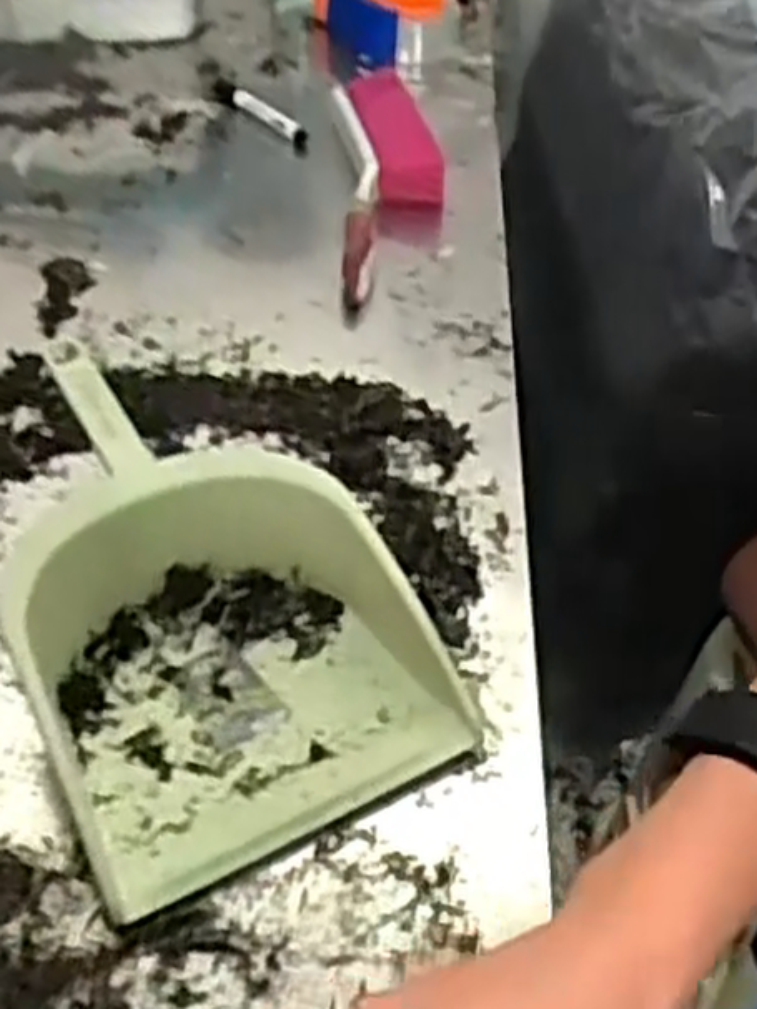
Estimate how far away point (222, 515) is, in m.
0.71
